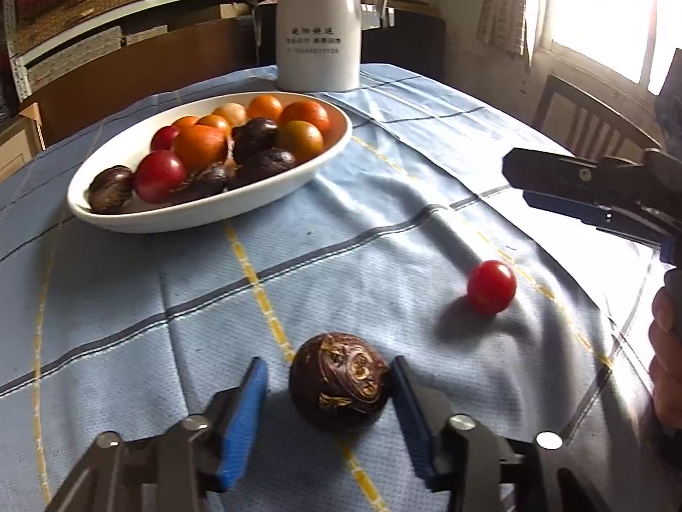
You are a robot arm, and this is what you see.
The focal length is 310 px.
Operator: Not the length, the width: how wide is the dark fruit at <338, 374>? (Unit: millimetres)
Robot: approximately 36 mm
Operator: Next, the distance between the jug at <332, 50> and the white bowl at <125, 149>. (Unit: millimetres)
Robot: approximately 322 mm
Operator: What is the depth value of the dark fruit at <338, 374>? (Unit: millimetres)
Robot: approximately 105 mm
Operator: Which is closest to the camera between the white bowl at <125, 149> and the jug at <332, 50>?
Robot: the white bowl
